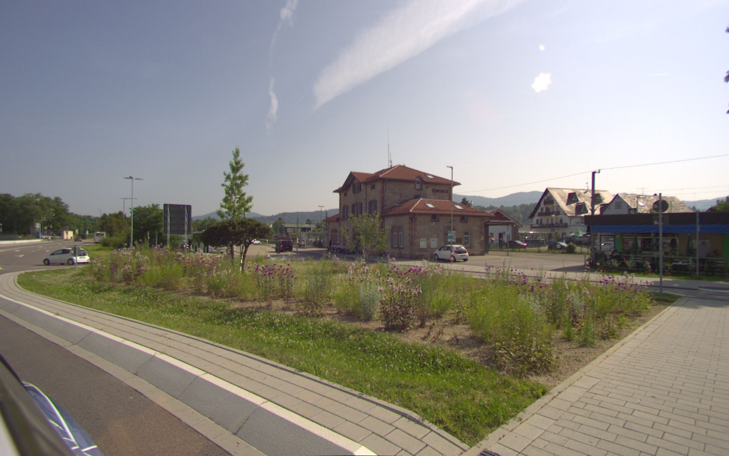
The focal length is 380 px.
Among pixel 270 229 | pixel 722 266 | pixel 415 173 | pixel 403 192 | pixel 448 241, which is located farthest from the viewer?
pixel 415 173

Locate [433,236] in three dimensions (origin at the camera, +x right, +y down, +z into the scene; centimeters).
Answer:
(751, 98, 3800)

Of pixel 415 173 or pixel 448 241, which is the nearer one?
pixel 448 241

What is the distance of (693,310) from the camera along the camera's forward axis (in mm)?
8998

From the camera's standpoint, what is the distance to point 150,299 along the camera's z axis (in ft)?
31.2

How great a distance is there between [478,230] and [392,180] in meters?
10.9

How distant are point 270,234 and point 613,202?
8655cm

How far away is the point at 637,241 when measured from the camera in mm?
24018

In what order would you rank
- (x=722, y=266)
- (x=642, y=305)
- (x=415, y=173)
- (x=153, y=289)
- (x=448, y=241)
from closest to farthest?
(x=642, y=305) < (x=153, y=289) < (x=722, y=266) < (x=448, y=241) < (x=415, y=173)

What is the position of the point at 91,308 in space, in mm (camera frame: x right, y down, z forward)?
(-5159, 1535, 7320)

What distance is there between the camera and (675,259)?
76.4 ft

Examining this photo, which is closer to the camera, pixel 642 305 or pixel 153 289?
pixel 642 305

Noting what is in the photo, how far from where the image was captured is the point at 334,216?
5984 cm

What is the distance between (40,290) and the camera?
11.2 m

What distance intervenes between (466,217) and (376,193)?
34.6 ft

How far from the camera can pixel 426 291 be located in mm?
11005

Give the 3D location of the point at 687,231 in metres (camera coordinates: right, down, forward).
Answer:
(19.49, 0.28, 22.48)

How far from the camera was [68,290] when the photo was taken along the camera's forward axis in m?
12.2

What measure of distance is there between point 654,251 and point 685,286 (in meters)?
11.9

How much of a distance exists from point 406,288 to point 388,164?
39741mm

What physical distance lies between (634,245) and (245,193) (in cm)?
2889

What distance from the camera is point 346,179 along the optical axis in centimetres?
4977

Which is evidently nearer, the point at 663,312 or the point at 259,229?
the point at 663,312
